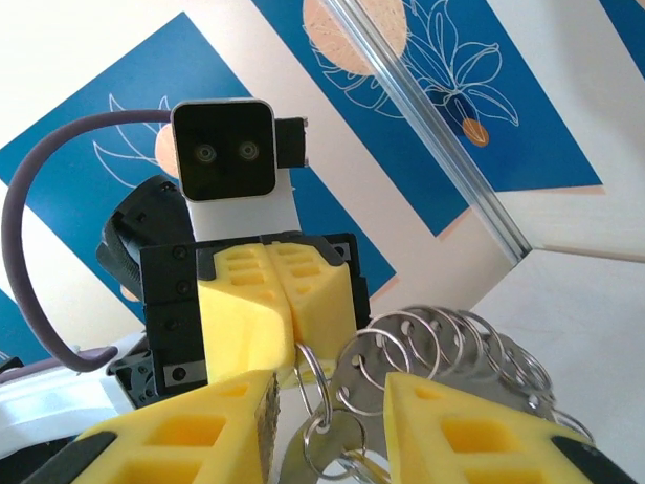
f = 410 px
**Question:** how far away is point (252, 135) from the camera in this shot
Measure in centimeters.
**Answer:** Roughly 17.9 centimeters

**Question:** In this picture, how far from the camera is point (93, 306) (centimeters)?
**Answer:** Roughly 71.1 centimeters

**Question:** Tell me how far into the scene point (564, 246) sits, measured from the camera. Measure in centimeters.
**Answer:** Roughly 73.8 centimeters

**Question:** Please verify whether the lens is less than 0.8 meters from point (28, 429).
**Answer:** Yes

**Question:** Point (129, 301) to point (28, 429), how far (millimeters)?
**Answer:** Roughly 420 millimeters

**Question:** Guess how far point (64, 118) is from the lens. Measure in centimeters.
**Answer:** Roughly 68.2 centimeters

